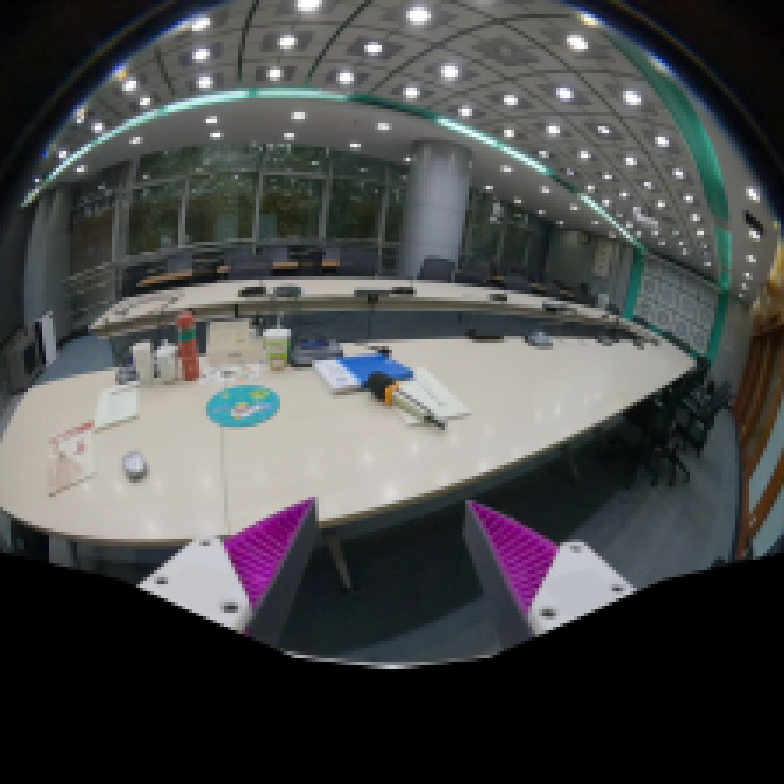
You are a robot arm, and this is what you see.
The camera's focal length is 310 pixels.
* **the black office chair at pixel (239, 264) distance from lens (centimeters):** 273
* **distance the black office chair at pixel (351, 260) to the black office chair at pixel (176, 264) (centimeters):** 274
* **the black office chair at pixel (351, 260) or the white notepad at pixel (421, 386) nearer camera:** white notepad
